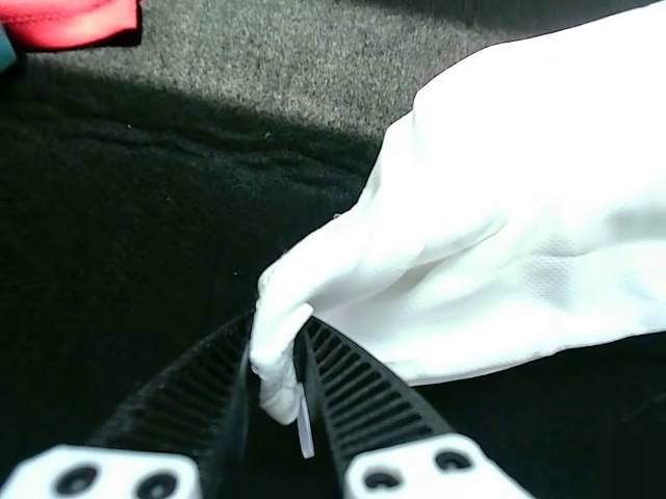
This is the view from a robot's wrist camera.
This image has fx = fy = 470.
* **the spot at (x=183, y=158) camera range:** 18 cm
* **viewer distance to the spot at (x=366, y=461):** 8 cm
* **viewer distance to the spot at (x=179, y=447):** 8 cm
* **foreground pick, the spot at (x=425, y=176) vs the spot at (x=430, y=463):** The spot at (x=430, y=463)
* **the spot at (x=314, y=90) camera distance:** 19 cm
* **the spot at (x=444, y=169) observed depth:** 14 cm
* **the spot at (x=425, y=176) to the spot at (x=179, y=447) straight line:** 10 cm
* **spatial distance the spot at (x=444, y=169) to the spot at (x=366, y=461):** 9 cm
